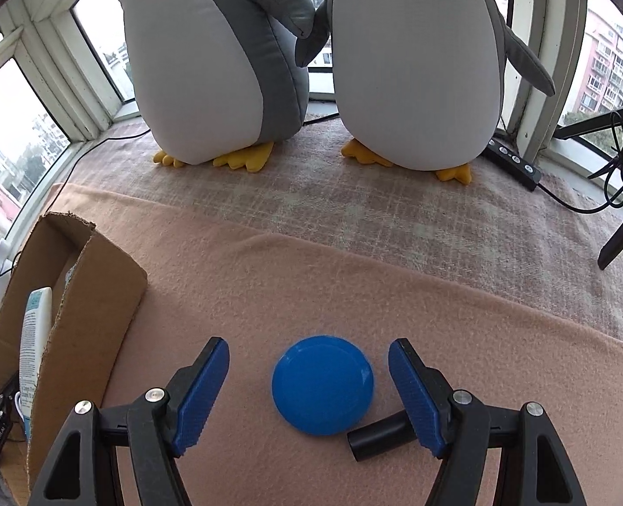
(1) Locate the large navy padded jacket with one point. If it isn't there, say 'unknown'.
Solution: unknown
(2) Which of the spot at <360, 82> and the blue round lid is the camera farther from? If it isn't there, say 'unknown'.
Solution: The spot at <360, 82>
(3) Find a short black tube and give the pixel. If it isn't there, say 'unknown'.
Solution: <379, 438>
